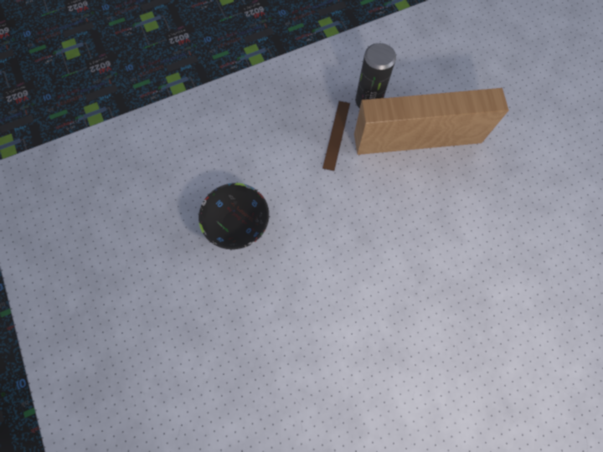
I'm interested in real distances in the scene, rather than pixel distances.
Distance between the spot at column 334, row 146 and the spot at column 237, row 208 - 0.215 m
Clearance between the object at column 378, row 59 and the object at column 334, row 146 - 0.010 m
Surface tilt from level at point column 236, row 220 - 0 deg
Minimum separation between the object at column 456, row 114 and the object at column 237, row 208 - 0.197 m
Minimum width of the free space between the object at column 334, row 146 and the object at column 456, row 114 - 0.020 m
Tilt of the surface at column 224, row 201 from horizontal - 56 deg
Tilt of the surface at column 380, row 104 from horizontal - 0 deg
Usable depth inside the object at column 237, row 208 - 0.046 m
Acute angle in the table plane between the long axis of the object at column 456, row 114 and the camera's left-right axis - 6 deg
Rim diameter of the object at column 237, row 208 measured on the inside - 0.111 m
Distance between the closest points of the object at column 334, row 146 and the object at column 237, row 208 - 0.135 m
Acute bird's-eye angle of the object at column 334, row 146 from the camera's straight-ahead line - 13 deg
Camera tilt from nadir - 18 deg
